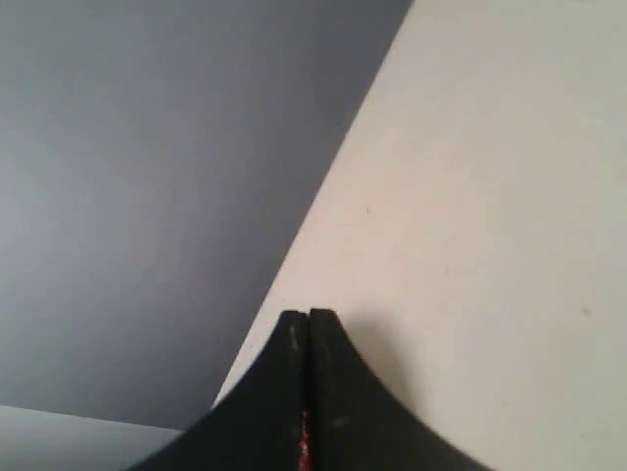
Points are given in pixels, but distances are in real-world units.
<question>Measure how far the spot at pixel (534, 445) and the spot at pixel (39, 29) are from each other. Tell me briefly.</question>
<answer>27.5 inches</answer>
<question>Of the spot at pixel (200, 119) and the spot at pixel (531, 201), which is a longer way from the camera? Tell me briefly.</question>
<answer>the spot at pixel (200, 119)</answer>
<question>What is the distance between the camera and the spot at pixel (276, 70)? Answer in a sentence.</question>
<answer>The spot at pixel (276, 70) sits about 27.8 inches away.</answer>
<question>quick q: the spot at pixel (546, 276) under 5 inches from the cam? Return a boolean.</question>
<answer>false</answer>
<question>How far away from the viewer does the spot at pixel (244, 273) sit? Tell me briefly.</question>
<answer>33.2 inches from the camera.</answer>
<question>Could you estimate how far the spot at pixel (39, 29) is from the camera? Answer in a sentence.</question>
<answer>Its depth is about 24.8 inches.</answer>
